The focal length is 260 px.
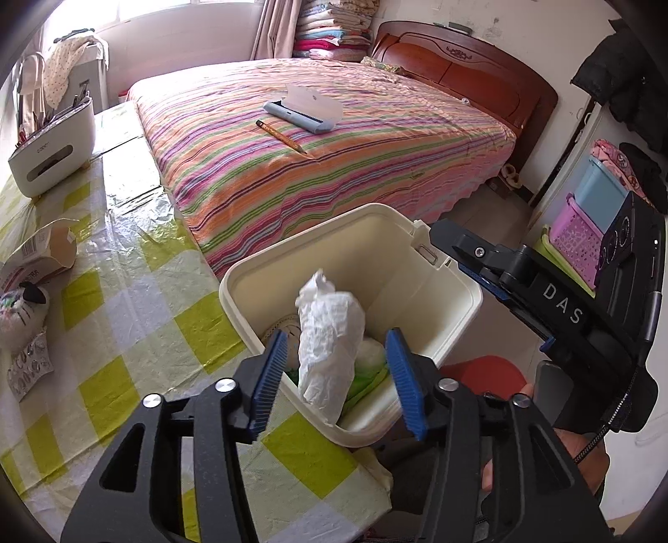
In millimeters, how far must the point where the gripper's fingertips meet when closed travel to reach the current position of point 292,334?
177

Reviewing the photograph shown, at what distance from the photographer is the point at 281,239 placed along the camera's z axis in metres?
0.367

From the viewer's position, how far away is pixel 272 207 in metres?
0.328

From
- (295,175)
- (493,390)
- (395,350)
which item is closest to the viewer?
(395,350)

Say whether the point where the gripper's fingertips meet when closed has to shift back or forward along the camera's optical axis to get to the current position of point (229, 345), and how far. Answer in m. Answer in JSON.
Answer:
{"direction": "forward", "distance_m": 0.039}

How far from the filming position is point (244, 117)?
1.337 ft

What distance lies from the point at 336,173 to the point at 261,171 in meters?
0.126

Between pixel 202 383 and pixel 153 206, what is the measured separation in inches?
8.52

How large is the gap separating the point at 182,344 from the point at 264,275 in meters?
0.092

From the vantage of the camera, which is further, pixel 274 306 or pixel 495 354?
pixel 495 354

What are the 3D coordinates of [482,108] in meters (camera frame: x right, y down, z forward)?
(1.081, -1.219, 1.374)

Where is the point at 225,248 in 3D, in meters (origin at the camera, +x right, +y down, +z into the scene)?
(-0.130, -0.031, 0.284)

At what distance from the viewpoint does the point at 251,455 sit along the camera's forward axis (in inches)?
4.94

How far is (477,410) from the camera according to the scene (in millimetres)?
61

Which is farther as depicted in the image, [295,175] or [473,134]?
[473,134]

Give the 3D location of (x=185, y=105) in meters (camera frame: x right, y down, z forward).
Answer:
(-0.377, -0.423, 0.460)

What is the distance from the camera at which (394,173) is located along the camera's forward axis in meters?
0.522

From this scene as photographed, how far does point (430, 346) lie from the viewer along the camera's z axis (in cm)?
27.0

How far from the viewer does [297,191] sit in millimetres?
349

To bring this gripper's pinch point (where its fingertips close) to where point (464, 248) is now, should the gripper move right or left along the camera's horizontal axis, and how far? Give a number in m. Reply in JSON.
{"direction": "right", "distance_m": 0.069}

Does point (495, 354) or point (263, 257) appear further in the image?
point (495, 354)

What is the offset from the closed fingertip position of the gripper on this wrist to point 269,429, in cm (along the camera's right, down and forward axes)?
(-4.2, 6.4, 0.9)

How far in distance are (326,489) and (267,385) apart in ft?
0.343

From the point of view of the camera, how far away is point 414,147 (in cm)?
52.7

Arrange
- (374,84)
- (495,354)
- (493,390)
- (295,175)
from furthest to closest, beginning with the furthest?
(374,84) > (495,354) > (493,390) > (295,175)

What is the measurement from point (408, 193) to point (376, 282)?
363 millimetres

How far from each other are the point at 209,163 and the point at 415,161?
0.448 metres
